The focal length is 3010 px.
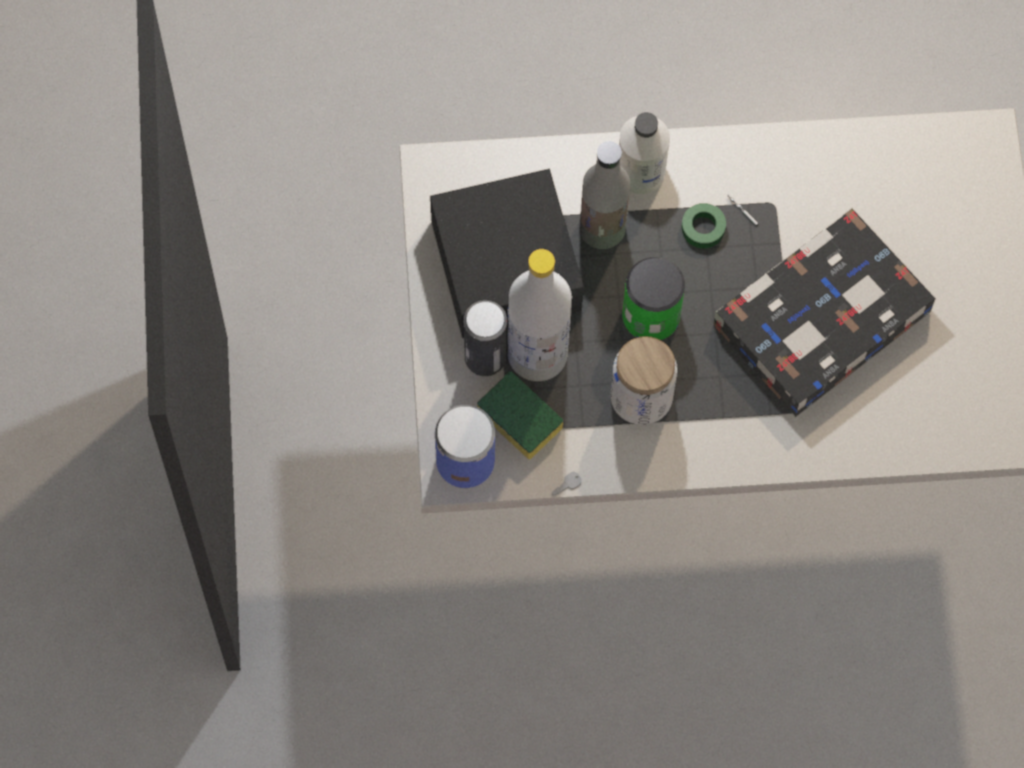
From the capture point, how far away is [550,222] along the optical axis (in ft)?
12.52

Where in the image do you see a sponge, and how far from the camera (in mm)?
(520,415), 3777 mm

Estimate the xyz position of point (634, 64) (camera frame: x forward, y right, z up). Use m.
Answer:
(4.736, 0.192, 0.502)

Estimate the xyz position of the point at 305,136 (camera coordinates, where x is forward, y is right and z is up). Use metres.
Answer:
(4.688, -0.321, 0.385)

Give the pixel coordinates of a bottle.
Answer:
[644,152]

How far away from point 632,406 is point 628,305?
131mm

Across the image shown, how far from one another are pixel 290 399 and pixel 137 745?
0.57 meters

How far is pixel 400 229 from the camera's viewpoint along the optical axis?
4634 mm

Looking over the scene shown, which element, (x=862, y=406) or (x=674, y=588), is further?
(x=674, y=588)

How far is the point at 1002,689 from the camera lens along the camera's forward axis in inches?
172.63

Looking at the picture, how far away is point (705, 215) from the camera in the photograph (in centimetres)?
390.2

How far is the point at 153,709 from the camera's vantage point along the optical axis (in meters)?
4.37

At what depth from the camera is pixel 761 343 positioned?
12.457 feet

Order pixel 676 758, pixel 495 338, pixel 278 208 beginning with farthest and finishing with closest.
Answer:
pixel 278 208 > pixel 676 758 > pixel 495 338

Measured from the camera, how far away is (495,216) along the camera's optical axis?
3.82 m

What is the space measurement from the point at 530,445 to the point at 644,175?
0.39 m

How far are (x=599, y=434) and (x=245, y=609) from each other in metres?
0.84

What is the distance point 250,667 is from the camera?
4.39 m
